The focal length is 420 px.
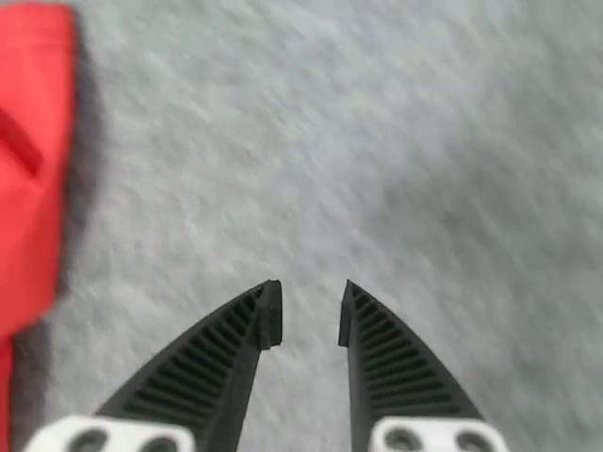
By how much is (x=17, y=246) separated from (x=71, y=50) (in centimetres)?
8.2

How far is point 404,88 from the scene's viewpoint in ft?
0.593

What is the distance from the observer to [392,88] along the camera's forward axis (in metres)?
0.181

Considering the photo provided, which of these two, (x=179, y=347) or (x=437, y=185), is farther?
(x=437, y=185)

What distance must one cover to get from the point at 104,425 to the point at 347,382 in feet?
0.458

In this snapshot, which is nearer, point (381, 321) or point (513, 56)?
point (381, 321)

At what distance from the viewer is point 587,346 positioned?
0.196 meters

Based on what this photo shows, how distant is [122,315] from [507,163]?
7.19 inches

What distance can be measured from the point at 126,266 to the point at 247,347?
104 millimetres

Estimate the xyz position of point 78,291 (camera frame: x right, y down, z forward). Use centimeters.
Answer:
(-10.2, 2.9, 18.8)

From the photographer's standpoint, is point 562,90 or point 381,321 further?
point 562,90

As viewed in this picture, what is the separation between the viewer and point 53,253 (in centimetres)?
17.9

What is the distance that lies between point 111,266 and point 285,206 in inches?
3.18

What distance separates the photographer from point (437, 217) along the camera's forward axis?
7.39 inches

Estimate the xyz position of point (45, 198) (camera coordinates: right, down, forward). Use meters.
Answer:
(-0.106, -0.011, 0.170)

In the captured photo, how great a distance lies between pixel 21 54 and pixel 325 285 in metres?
0.154

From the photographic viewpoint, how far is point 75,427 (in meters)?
0.071

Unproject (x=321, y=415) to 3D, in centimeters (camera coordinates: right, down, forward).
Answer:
(0.5, 8.8, 19.8)

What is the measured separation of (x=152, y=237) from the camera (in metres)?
0.186

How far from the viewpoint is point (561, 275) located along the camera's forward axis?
192 mm

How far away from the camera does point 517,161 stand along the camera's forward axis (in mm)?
186
